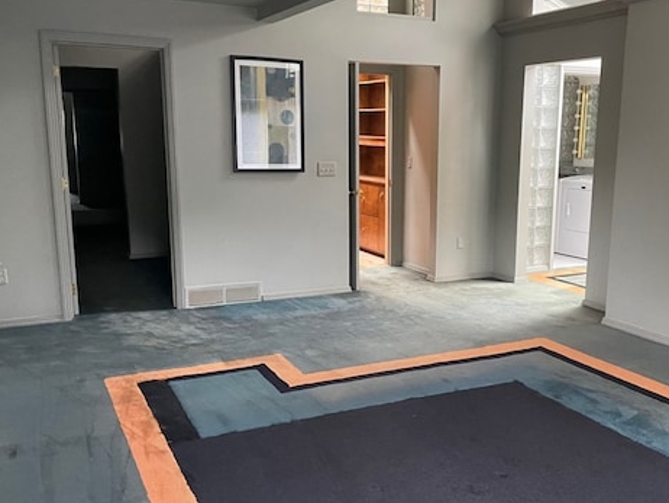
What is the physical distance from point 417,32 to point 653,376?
3.60m

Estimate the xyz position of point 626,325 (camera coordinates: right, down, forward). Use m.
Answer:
(2.13, 0.54, 4.68)

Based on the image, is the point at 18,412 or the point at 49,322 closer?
the point at 18,412

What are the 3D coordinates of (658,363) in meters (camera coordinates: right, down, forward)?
(2.02, 0.70, 3.99)

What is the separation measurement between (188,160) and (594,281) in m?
3.42

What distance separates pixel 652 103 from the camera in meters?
4.36

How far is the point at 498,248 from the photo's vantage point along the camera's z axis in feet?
21.3

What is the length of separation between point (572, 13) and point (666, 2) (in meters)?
1.17

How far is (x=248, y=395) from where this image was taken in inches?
141

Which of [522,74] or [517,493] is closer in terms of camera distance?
[517,493]

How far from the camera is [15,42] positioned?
469 centimetres

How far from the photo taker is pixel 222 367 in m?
4.02

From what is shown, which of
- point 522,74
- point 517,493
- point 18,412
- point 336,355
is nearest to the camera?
point 517,493

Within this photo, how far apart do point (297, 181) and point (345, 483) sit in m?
3.39

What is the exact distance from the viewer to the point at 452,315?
5123mm

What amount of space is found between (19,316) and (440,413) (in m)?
3.29

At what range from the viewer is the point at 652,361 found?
4.02m

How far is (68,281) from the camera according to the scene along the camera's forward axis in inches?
198

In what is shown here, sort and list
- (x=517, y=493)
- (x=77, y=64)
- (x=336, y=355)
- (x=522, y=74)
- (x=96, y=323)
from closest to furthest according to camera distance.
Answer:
(x=517, y=493) → (x=336, y=355) → (x=96, y=323) → (x=522, y=74) → (x=77, y=64)

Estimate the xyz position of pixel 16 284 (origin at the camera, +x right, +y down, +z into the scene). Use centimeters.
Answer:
(-227, 24, 490)

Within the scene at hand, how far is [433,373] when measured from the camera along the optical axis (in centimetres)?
385

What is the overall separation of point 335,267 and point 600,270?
2.25m

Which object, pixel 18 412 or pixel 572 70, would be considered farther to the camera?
pixel 572 70
